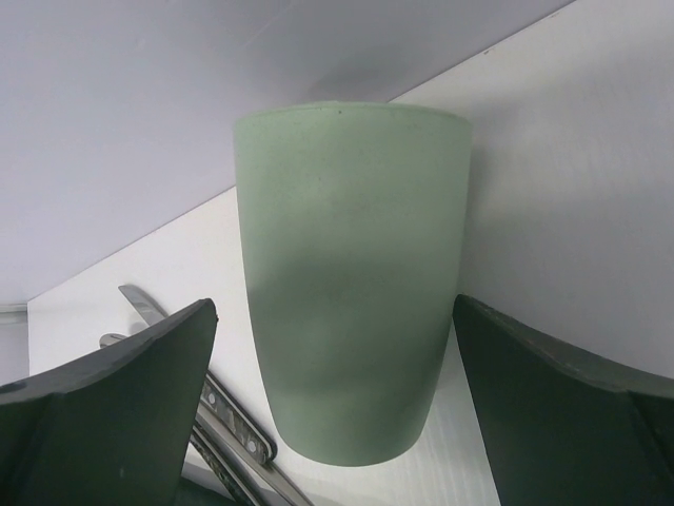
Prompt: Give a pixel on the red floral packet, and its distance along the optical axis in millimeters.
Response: I can't answer that: there isn't a red floral packet in the photo.

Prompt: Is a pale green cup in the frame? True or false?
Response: true

